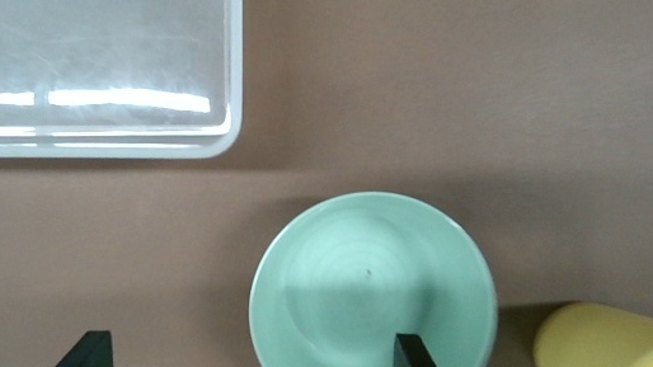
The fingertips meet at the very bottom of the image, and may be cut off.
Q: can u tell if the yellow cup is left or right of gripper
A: Right.
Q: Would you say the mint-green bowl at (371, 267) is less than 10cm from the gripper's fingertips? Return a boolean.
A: False
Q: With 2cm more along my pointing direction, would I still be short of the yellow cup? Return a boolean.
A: True
